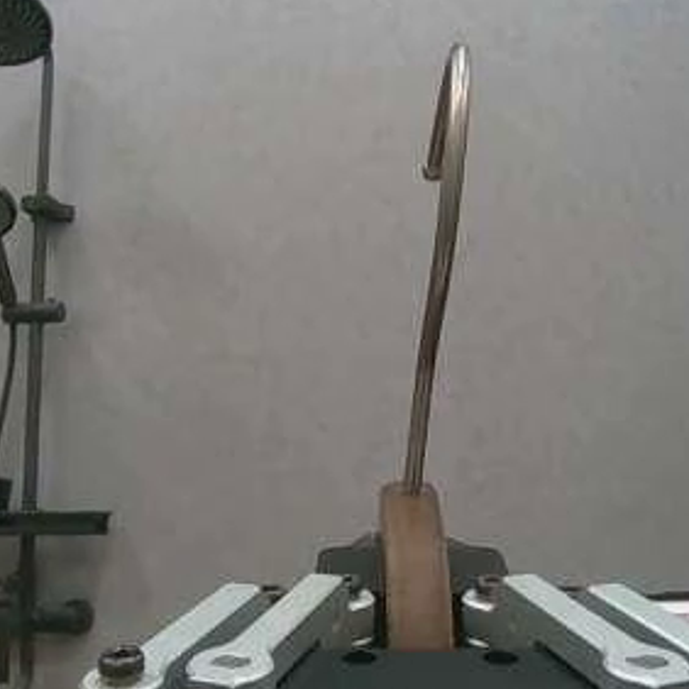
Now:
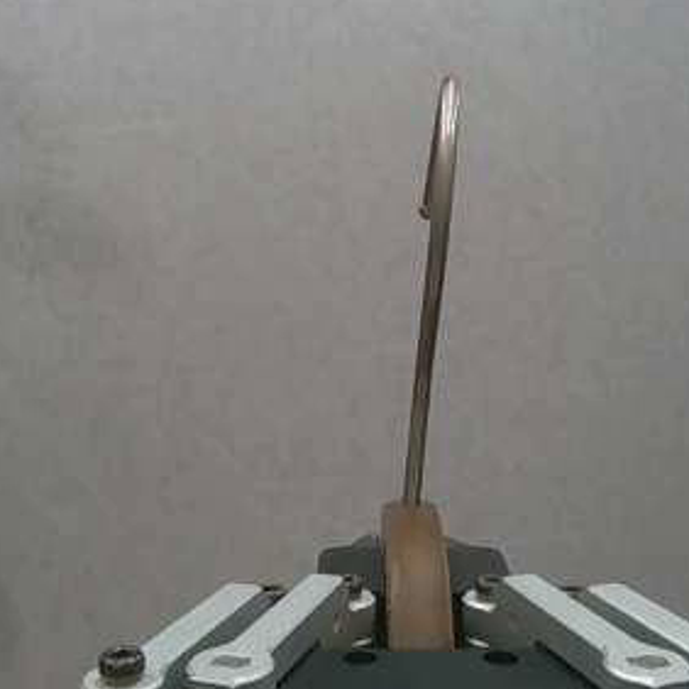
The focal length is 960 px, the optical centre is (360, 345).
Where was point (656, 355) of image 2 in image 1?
[683, 331]
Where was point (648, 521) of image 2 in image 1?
[681, 474]
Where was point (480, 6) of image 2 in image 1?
[517, 27]
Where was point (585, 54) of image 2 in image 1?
[612, 67]
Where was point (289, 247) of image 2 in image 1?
[361, 251]
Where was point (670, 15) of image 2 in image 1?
[687, 27]
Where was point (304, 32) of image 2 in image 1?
[363, 59]
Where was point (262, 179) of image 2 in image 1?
[334, 192]
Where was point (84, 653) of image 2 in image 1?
hidden
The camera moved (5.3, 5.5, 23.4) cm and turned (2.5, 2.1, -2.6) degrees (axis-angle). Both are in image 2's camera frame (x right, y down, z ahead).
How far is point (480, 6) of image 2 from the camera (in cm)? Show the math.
Same point in image 1: (517, 27)
Lens distortion: small
Without the rotation = (517, 27) rotated by (-2.5, -2.1, 2.6) degrees = (492, 81)
Parallax in y = 81 − 6 = 75 px
Pixels from centre = 81 − 345 = -264 px
Depth = (focal length × move down − pixels from centre × move ahead) ÷ parallax = (960 × 5.5 − (-264) × 23.4) ÷ 75 = (5280 − (-6177.6)) ÷ 75 = 11457.6 ÷ 75 = 152.8 cm
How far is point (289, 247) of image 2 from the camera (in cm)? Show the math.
Same point in image 1: (361, 251)
Lens distortion: small
Without the rotation = (361, 251) rotated by (-2.5, -2.1, 2.6) degrees = (329, 292)
Parallax in y = 292 − 247 = 45 px
Pixels from centre = 292 − 345 = -53 px
Depth = (focal length × move down − pixels from centre × move ahead) ÷ parallax = (960 × 5.5 − (-53) × 23.4) ÷ 45 = (5280 − (-1240.2)) ÷ 45 = 6520.2 ÷ 45 = 144.9 cm
